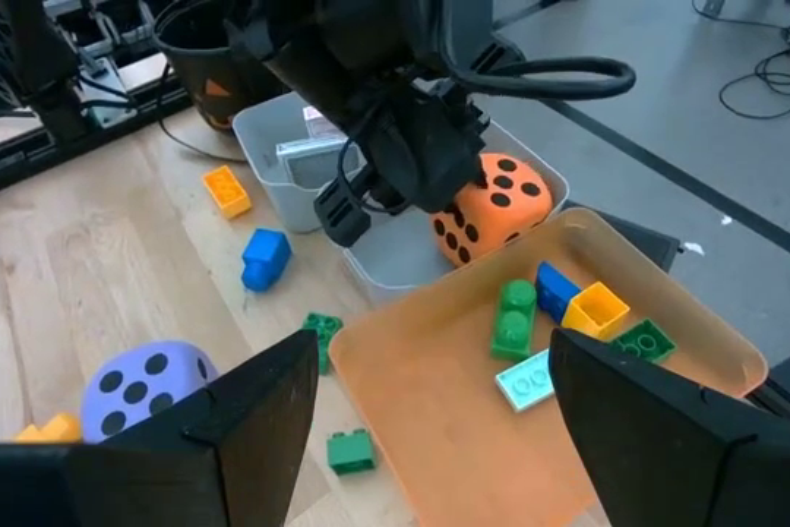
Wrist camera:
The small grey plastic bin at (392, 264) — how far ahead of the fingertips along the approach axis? about 347 millimetres
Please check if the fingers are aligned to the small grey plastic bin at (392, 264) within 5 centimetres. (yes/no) no
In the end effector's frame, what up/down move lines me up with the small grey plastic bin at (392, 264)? down by 108 millimetres
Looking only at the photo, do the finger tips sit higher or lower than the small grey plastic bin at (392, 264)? lower
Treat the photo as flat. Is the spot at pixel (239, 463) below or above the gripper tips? below
